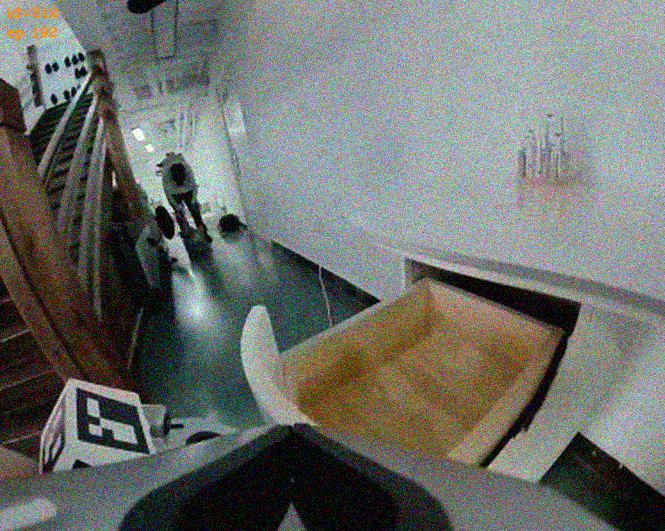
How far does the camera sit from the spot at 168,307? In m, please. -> 1.90 m
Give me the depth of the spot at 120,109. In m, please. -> 3.02 m
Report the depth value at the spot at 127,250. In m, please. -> 1.56 m
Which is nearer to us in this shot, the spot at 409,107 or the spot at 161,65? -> the spot at 409,107
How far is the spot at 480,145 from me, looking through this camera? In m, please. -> 0.72 m
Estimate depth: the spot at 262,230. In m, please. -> 3.14 m
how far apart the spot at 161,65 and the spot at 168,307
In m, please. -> 3.00 m
